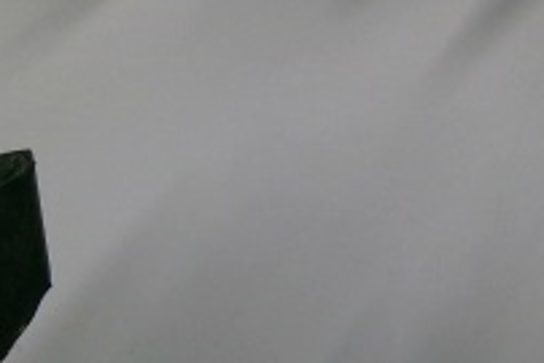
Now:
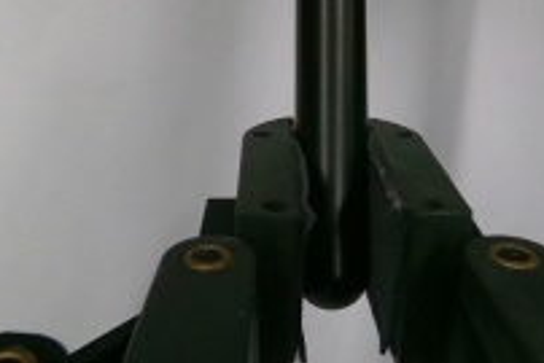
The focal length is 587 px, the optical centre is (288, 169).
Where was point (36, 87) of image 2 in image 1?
out of view
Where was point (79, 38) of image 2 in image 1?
out of view
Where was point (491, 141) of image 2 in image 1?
out of view
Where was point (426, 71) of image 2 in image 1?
out of view
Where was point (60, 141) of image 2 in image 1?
out of view
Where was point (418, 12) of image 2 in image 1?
out of view
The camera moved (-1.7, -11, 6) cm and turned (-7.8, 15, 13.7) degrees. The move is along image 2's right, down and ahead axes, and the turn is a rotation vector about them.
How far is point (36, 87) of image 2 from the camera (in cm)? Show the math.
Match in image 1: out of view, so can't triangulate
Depth: about 18.2 cm
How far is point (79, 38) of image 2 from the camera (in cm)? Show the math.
Match in image 1: out of view, so can't triangulate
Depth: about 19.1 cm
